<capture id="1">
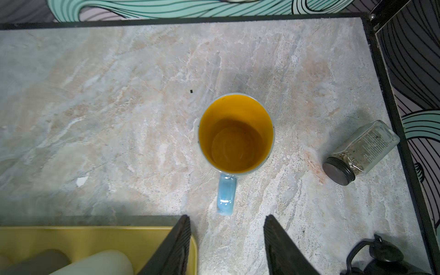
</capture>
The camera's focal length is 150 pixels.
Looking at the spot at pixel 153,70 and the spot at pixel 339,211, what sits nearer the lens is the spot at pixel 339,211.
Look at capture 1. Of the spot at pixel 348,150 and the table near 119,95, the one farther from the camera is the table near 119,95.
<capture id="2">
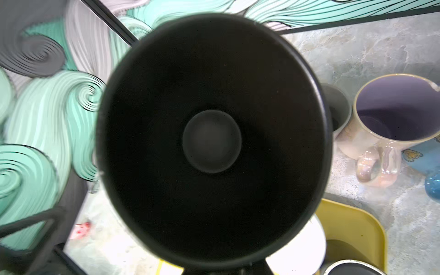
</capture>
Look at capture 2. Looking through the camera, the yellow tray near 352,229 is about 24.9 cm away.
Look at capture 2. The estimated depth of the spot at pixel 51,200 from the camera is 48.4 cm.
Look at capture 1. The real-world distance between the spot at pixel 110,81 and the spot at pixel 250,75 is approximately 28.1 cm.
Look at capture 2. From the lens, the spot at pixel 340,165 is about 28.5 cm away.
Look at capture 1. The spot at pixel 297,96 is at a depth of 29.8 cm.
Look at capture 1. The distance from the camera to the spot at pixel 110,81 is 31.0 cm.
